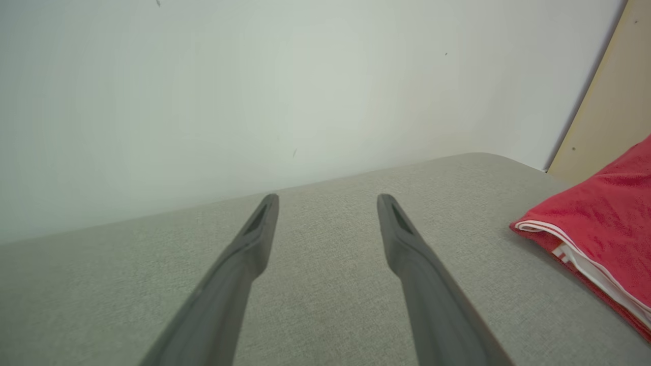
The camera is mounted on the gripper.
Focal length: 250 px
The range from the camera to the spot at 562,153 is 95.8 centimeters.
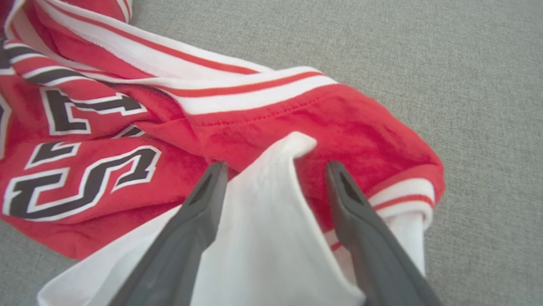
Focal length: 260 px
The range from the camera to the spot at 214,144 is 12.5 centimeters.
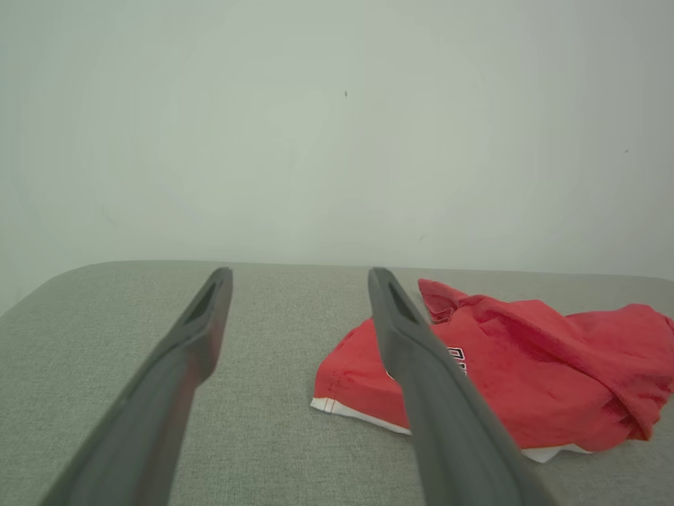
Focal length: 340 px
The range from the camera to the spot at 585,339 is 27.9 centimeters.
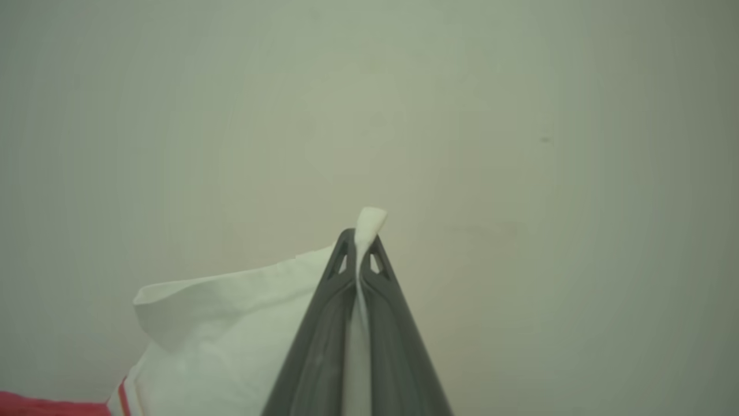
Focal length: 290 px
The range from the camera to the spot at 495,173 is 29.9 centimeters.
